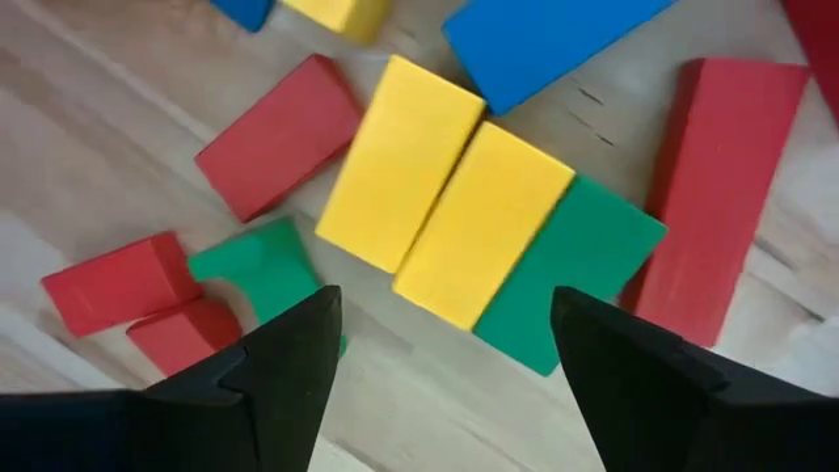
**Question:** If the picture were reflected across its vertical centre line, is the yellow block at pixel column 511, row 181 then to the right or left of the red block at pixel column 283, row 139?
**Answer:** Left.

**Question:** Excluding the object nearer the left edge of the view, which one remains, the red block at pixel column 283, row 139 or the yellow block at pixel column 511, row 181?
**Answer:** The yellow block.

